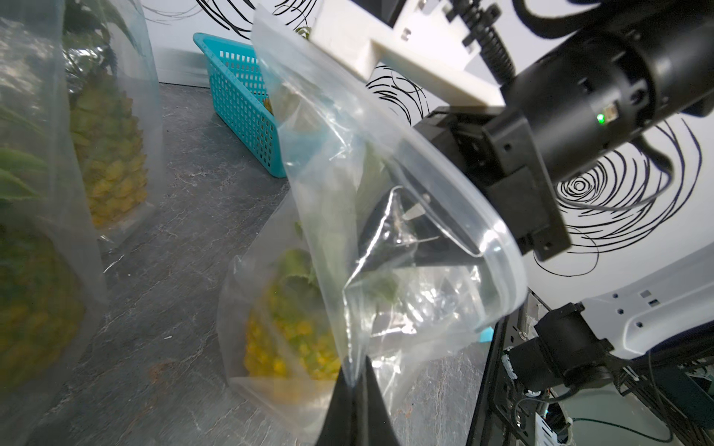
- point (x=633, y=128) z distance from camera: 4.3 inches.
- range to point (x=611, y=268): 22.2 inches.
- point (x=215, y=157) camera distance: 15.6 inches.
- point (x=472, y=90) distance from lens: 4.2 inches.
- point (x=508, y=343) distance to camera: 17.7 inches.
